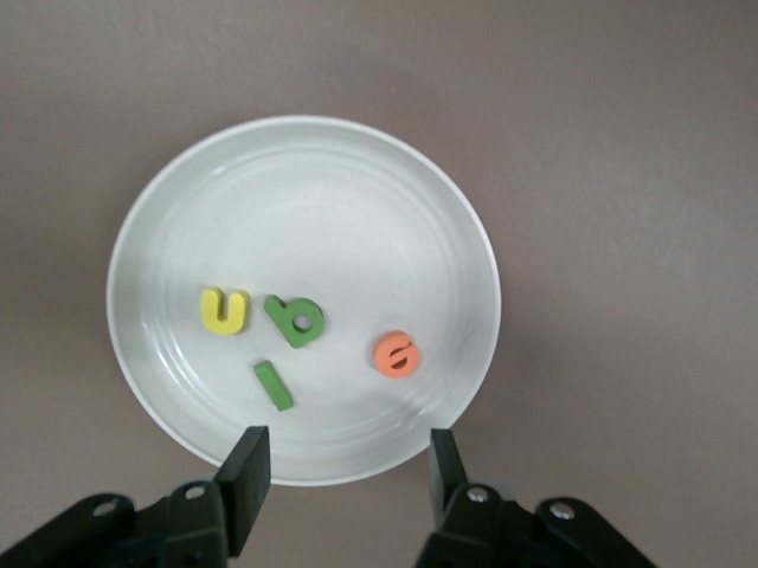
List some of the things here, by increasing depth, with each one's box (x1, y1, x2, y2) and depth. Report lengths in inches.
white plate: [107, 116, 501, 485], 9.5 in
yellow letter u: [201, 288, 249, 335], 9.6 in

